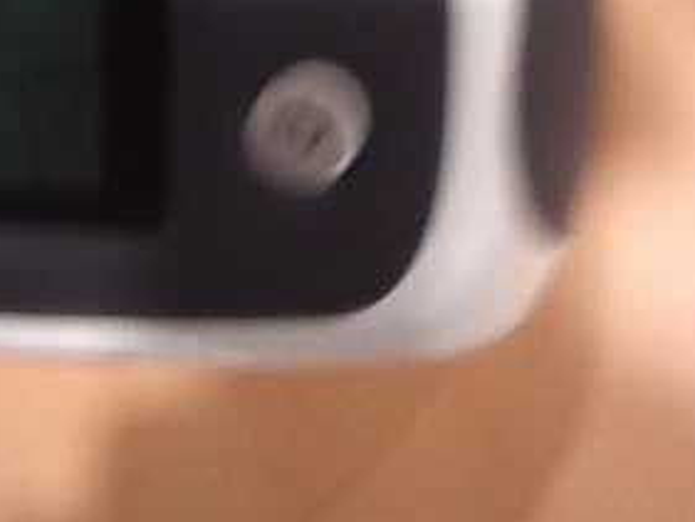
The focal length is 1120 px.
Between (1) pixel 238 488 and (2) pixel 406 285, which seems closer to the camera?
(2) pixel 406 285

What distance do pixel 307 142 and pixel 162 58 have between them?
20 mm

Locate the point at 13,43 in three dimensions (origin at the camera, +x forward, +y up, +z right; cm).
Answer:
(13.4, 2.7, -4.1)

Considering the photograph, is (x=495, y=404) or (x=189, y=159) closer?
(x=189, y=159)

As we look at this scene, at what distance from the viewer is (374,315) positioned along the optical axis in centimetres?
12.3

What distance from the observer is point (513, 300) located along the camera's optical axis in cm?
13.2

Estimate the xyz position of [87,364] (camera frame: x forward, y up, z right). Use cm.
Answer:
(17.9, -1.6, -4.1)

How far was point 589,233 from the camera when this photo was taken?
158 mm

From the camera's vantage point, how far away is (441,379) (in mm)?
163

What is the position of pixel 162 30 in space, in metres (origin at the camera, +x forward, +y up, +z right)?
(0.127, 0.026, -0.021)

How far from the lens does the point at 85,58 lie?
131 mm

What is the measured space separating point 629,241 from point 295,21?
61mm

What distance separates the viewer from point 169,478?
0.572ft

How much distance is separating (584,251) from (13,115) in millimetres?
79

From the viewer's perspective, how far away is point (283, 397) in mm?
170

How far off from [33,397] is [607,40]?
10.4cm

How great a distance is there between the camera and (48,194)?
13.4cm

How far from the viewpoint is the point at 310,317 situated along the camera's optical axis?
126mm

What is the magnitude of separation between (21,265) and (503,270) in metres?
0.06

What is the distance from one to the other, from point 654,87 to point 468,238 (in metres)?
0.05
